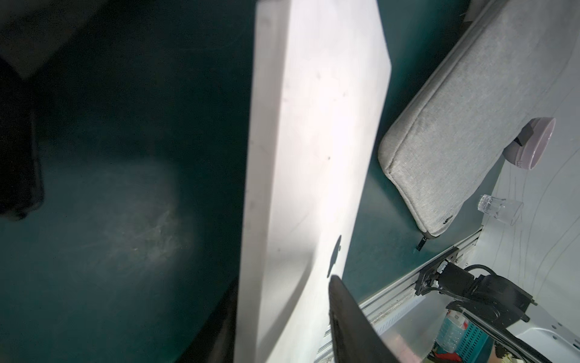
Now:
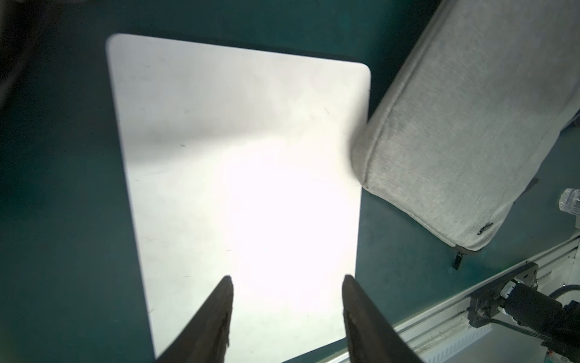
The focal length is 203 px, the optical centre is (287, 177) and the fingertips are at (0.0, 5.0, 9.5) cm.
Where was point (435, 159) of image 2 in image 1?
[438, 157]
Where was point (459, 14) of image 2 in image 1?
[481, 44]
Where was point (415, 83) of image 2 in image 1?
[442, 92]
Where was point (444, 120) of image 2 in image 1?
[453, 127]
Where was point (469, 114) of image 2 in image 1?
[467, 126]
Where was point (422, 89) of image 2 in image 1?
[446, 99]
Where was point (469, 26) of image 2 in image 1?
[486, 56]
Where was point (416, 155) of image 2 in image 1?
[429, 151]
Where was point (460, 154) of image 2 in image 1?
[453, 157]
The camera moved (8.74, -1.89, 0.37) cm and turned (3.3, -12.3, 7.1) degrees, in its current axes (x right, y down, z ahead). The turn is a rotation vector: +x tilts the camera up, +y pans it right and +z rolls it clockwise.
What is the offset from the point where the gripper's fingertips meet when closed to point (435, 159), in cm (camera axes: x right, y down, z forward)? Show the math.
Match in image 1: (438, 157)
Lens distortion: small
With the camera's turn undone = (438, 157) rotated by (-3.3, 12.3, -7.1) degrees = (514, 140)
Parallax in x = 514 - 435 = 79 px
Pixels from centre = 514 - 287 = 227 px
Depth = (focal length * move right - pixels from centre * move ahead) / parallax = (203 * 8.74 - 227 * 0.37) / 79 = (1774.22 - 83.99) / 79 = 1690.23 / 79 = 21.4 cm
Right of the camera ~ 15.6 cm
Down from the camera ~ -1.7 cm
From the fingertips = (right, down, depth) - fingertips = (15.6, -1.7, 21.4) - (0.0, 5.0, 9.5) = (15.6, -6.7, 11.9) cm
Between the fingers? no
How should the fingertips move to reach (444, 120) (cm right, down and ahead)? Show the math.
Match in image 1: (453, 127)
Lens distortion: small
With the camera's turn undone = (453, 127) rotated by (-3.3, 12.3, -7.1) degrees = (529, 102)
Parallax in x = 529 - 444 = 85 px
Pixels from centre = 529 - 287 = 242 px
Depth = (focal length * move right - pixels from centre * move ahead) / parallax = (203 * 8.74 - 242 * 0.37) / 85 = (1774.22 - 89.54) / 85 = 1684.68 / 85 = 19.8 cm
Right of the camera ~ 15.4 cm
Down from the camera ~ -5.2 cm
From the fingertips = (right, down, depth) - fingertips = (15.4, -5.2, 19.8) - (0.0, 5.0, 9.5) = (15.4, -10.2, 10.3) cm
Between the fingers? no
